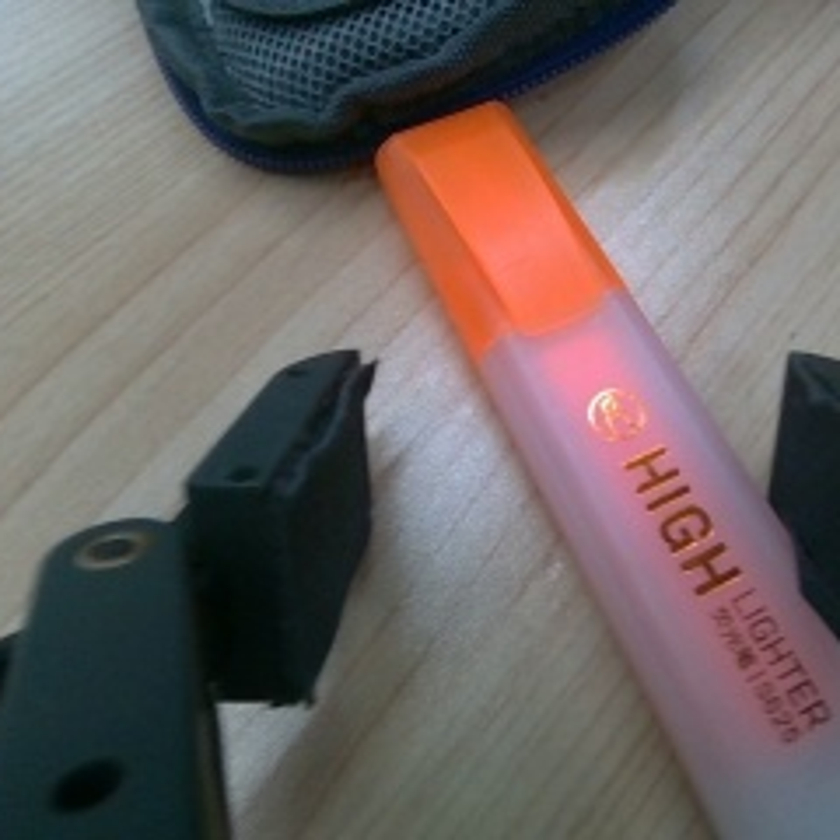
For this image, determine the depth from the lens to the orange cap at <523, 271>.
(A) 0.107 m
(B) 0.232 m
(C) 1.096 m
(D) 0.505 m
A
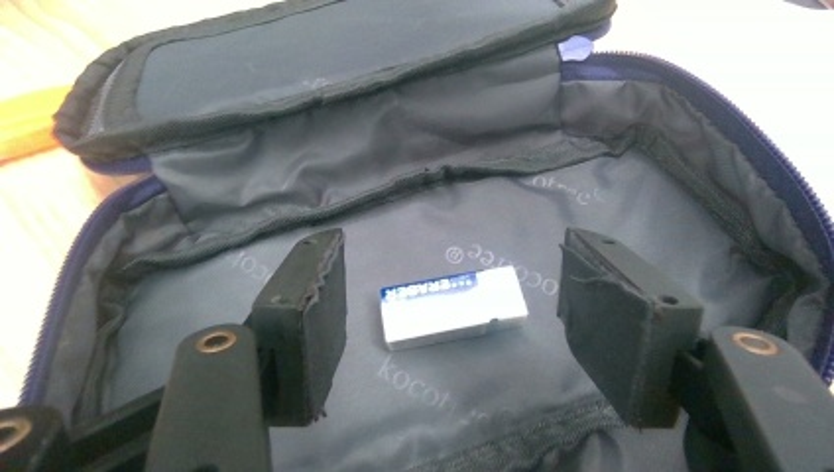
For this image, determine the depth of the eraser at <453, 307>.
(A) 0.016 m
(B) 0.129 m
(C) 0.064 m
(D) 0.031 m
B
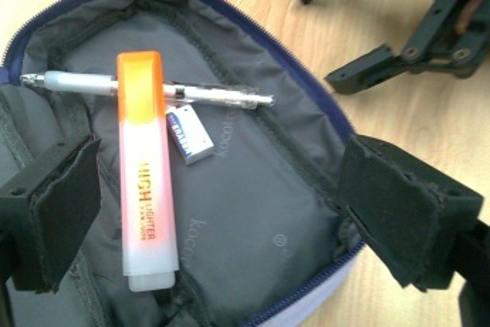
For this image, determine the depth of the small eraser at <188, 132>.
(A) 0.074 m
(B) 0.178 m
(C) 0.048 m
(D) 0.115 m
B
